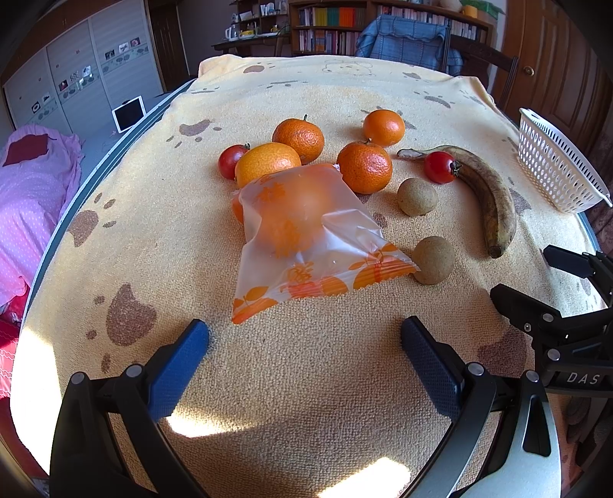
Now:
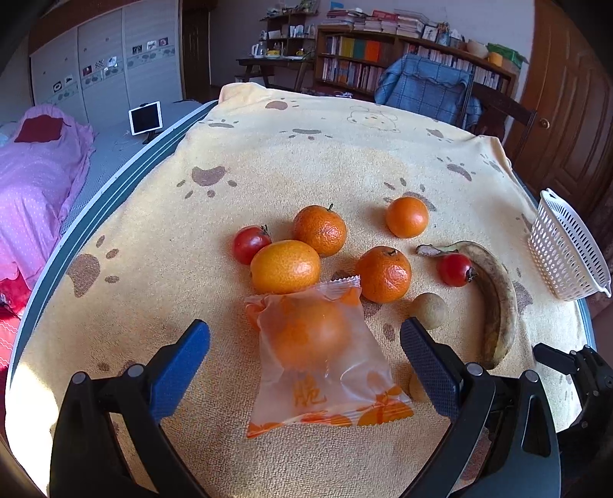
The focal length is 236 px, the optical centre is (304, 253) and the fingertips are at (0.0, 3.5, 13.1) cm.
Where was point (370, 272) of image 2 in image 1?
[348, 159]
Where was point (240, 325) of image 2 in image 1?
[229, 228]
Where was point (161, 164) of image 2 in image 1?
[151, 129]
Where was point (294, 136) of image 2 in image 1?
[272, 86]
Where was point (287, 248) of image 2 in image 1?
[265, 146]
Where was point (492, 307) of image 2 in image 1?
[486, 200]
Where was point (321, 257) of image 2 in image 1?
[301, 157]
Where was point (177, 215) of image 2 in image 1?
[168, 160]
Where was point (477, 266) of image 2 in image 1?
[462, 164]
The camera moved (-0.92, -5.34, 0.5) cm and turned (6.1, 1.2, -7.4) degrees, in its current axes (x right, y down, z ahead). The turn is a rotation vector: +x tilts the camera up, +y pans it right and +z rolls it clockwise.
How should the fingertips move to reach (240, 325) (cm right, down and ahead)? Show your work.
Match in image 1: (229, 228)
Lens distortion: too large to triangulate
Depth: about 14.3 cm
Right of the camera: about -4.1 cm
Down from the camera: about 4.7 cm
Offset = (right, down, depth) - fingertips = (-4.1, 4.7, 14.3) - (0.0, 3.5, 13.1) = (-4.1, 1.2, 1.2) cm
Between the fingers? maybe
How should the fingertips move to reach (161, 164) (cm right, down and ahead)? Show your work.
Match in image 1: (151, 129)
Lens distortion: too large to triangulate
Depth: about 23.3 cm
Right of the camera: about -17.2 cm
Down from the camera: about -10.6 cm
Offset = (right, down, depth) - fingertips = (-17.2, -10.6, 23.3) - (0.0, 3.5, 13.1) = (-17.2, -14.1, 10.2) cm
Between the fingers? no
